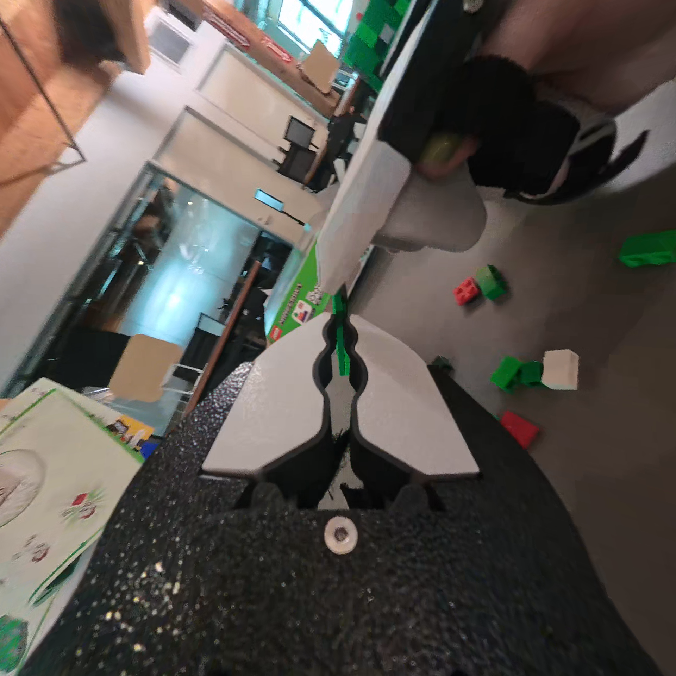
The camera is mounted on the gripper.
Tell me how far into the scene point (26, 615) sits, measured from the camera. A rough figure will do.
32 centimeters
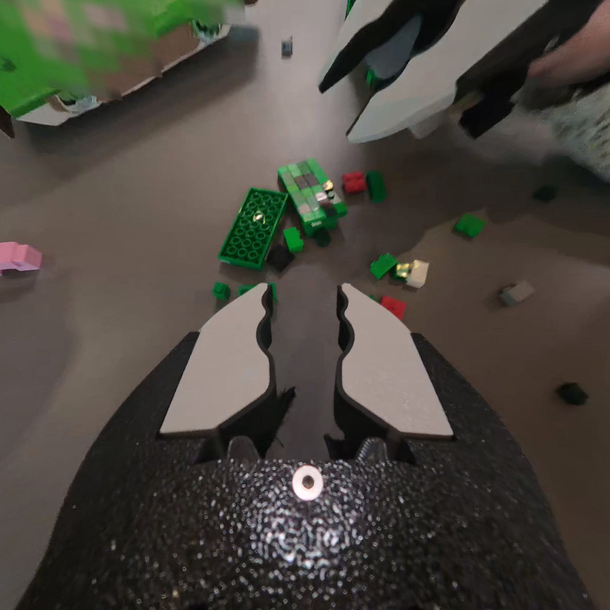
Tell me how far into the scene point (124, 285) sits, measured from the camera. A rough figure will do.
18 centimeters
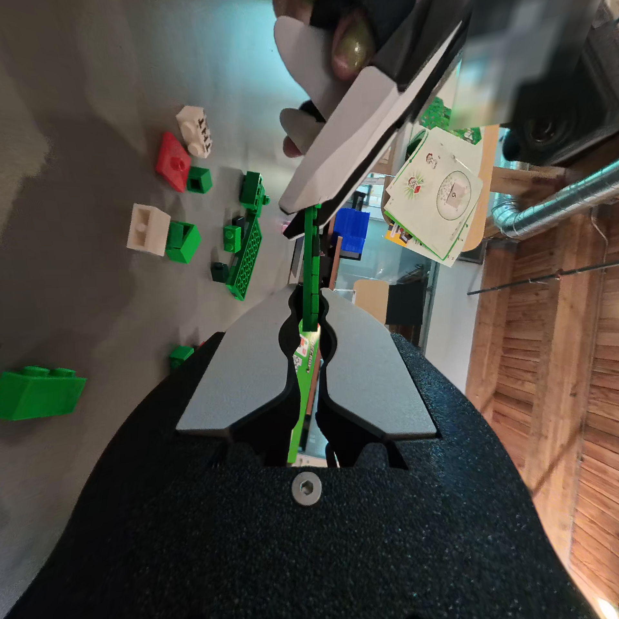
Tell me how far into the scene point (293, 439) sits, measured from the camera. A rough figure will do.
37 centimeters
